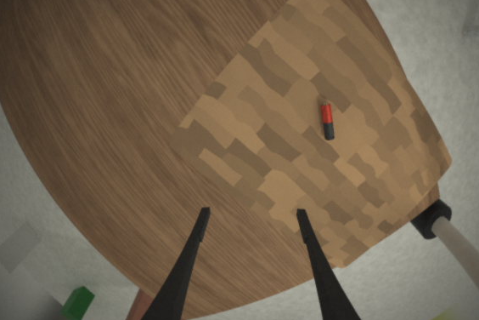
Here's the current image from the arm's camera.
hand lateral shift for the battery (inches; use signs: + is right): 4
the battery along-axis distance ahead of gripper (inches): 5
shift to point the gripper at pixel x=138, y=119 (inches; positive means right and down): -7, -2
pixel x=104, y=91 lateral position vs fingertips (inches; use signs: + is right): -9
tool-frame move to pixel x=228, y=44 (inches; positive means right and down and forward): -1, -6, 6
